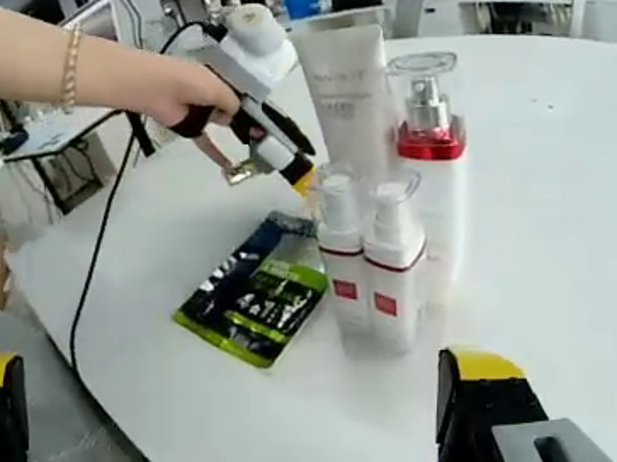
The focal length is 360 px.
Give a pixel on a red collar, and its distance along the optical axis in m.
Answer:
[432,146], 0.175 m

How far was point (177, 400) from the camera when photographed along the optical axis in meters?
0.228

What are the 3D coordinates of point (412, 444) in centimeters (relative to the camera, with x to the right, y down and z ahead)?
(6.6, 12.1, 17.6)

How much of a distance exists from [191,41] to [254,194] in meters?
3.625

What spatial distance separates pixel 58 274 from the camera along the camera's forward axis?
401 mm

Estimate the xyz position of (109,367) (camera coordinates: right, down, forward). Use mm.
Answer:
(-163, 123, 260)

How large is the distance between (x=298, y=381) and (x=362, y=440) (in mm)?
63

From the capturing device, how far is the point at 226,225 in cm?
40.5

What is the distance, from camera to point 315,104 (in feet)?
0.695

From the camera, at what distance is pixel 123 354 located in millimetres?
272

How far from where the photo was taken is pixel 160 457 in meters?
0.190

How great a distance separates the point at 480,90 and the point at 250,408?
1.907ft

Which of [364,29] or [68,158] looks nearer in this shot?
[364,29]

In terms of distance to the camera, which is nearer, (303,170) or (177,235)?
(303,170)

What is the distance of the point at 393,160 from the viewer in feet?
0.651

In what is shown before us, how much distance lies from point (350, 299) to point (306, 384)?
65mm

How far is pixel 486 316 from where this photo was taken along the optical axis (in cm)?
23.0

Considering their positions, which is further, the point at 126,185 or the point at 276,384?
the point at 126,185
